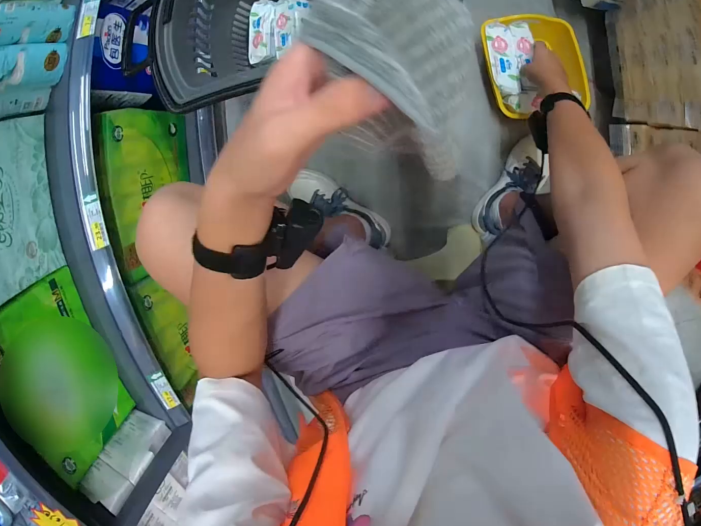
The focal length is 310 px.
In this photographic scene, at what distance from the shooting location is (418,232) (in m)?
0.731

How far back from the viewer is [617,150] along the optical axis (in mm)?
449

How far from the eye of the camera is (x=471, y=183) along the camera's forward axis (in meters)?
0.680

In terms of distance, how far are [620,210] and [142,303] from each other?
811mm

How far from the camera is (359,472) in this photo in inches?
8.96

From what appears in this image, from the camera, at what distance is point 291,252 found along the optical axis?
0.952ft

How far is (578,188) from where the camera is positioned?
0.248 metres

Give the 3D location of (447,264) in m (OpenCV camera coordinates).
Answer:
(0.193, 0.003, 0.603)

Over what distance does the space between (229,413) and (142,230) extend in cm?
23.1

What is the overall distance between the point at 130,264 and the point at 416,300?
1.872 feet

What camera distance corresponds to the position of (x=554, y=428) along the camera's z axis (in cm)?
19.6

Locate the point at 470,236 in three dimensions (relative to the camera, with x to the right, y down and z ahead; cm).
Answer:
(27.2, -5.9, 67.5)

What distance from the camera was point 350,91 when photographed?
123mm

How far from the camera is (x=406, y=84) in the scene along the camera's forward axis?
0.115 meters

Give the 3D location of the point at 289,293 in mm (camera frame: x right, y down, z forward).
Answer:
(-77, 38, 387)
